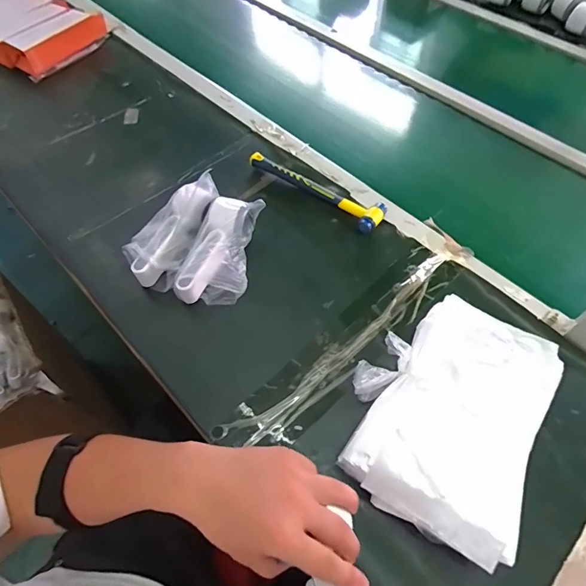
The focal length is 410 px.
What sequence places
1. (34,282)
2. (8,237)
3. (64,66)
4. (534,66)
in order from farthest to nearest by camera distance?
(8,237) > (534,66) > (34,282) > (64,66)

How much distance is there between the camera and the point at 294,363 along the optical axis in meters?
0.519

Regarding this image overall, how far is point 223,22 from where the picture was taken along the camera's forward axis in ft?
3.706

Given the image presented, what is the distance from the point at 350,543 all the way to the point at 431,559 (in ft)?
0.478

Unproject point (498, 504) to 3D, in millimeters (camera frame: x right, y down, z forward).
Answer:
(198, 203, 393)

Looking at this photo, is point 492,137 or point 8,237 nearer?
point 492,137

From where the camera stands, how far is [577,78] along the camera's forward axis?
4.958 feet

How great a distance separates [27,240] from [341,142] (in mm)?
1541

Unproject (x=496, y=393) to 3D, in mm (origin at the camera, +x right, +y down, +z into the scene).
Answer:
(222, 110, 446)

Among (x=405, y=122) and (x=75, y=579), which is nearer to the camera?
(x=75, y=579)

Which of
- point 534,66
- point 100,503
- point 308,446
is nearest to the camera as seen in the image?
point 100,503

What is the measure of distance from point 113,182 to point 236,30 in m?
0.652

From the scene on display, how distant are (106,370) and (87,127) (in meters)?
0.871

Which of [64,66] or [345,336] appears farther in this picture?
[64,66]

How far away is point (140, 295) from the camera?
1.869 ft

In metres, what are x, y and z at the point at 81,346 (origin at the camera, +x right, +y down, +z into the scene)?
(-0.704, 0.178, 1.362)

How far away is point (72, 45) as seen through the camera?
86.9 centimetres

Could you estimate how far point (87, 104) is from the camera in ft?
2.739

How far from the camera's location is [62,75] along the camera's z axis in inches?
34.32

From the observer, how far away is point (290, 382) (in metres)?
0.506

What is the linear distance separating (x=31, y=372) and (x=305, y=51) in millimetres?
1652

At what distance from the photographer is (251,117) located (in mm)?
783

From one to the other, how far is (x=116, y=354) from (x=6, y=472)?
1.089 m
